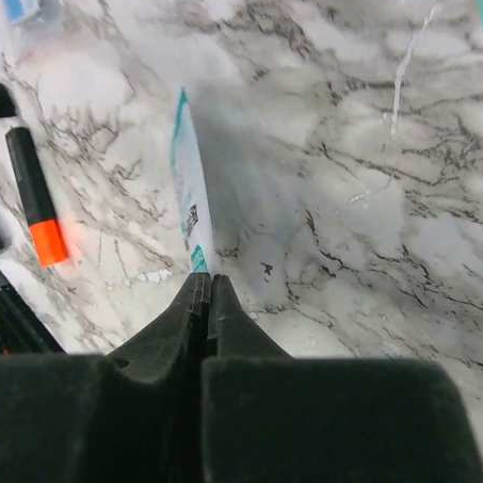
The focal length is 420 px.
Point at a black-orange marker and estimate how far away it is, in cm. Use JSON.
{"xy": [36, 199], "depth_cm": 30.7}
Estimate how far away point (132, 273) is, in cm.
26.8
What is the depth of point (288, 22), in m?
0.157
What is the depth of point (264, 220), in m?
0.187
